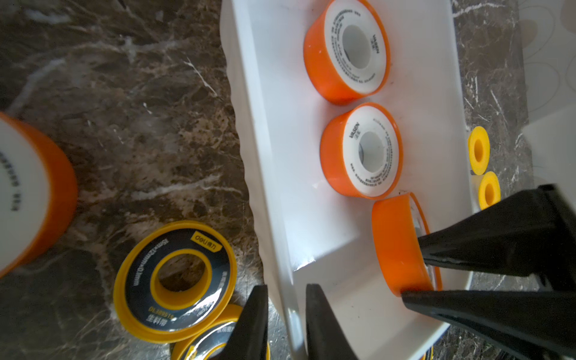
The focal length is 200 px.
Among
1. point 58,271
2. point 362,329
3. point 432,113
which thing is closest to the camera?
point 58,271

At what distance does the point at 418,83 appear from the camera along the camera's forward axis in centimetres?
16.4

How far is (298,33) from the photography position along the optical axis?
0.511 feet

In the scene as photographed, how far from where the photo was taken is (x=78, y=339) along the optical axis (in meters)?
0.10

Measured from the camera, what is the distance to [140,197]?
112 millimetres

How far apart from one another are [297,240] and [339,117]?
3.75 inches

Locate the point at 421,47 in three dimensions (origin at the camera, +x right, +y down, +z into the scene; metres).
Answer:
(0.107, -0.097, 0.158)

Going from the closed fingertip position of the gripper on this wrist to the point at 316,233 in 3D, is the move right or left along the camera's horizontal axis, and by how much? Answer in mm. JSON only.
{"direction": "right", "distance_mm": 24}

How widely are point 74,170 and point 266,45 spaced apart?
132 mm

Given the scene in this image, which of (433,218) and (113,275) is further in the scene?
(433,218)

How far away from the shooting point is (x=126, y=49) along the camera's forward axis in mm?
110

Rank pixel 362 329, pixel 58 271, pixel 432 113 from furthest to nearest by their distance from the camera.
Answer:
1. pixel 432 113
2. pixel 362 329
3. pixel 58 271

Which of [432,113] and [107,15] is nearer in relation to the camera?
[107,15]

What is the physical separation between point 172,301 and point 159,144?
0.266 ft

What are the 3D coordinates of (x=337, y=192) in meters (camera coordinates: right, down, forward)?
(0.044, 0.010, 0.169)

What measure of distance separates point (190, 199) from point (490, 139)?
17.95 inches

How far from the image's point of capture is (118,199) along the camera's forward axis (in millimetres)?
107

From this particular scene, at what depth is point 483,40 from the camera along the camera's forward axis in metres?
0.33

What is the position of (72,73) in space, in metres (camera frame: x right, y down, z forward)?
(-0.106, -0.049, 0.100)

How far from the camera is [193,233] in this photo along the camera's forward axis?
0.11 m

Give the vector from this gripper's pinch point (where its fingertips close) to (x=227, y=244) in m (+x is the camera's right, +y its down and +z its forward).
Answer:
(-0.034, -0.016, 0.021)

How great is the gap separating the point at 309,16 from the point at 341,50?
4.1 centimetres

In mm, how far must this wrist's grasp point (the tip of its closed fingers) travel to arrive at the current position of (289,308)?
15

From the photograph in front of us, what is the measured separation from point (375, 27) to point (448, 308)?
7.56 inches

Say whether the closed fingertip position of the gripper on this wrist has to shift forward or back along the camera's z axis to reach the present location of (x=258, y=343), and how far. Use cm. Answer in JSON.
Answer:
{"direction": "back", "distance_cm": 2.8}

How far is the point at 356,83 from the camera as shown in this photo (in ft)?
0.50

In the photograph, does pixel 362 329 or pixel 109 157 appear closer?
pixel 109 157
